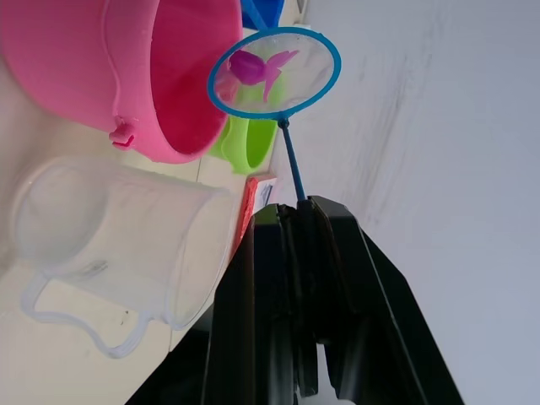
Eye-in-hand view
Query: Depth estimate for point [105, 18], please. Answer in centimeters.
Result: 13.0cm.
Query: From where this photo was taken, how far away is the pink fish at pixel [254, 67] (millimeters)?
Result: 188mm.
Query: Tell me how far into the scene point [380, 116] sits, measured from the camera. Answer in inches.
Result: 29.5in.
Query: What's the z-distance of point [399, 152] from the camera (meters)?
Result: 0.716m.
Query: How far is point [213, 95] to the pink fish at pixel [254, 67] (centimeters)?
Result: 3.6cm.
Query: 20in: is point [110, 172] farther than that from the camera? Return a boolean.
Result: False
